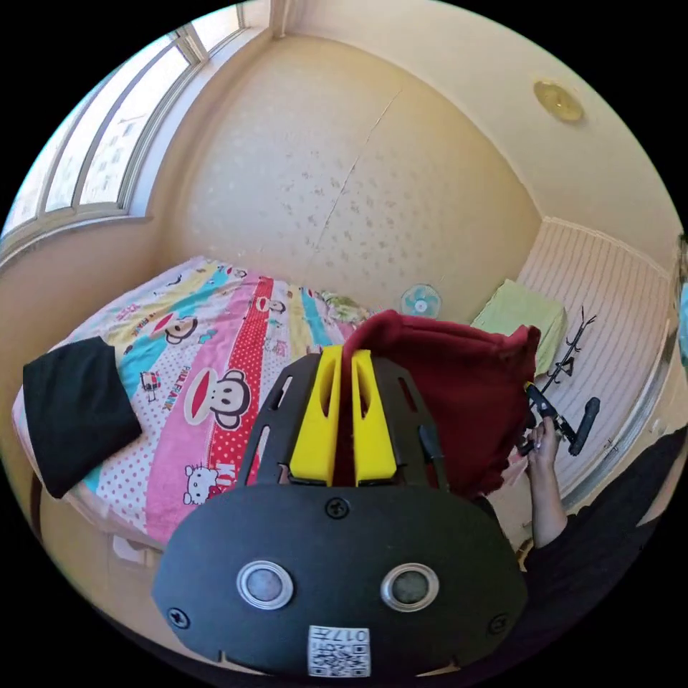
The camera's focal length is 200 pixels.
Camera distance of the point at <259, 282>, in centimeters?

137.7 centimeters

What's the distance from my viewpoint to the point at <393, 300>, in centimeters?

201.0 centimeters

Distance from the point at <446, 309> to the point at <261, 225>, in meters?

2.134 meters

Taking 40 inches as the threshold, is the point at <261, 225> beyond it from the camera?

yes

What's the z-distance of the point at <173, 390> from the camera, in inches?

16.9 inches

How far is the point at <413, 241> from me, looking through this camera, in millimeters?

1699 millimeters

